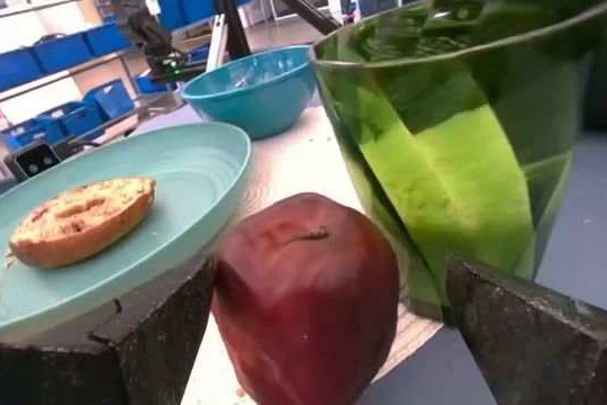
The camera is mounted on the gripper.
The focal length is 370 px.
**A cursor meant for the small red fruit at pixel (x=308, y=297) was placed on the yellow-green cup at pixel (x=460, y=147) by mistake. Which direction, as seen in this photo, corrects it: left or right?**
left

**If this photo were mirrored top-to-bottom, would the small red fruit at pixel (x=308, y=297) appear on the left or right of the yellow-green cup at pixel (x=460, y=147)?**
left

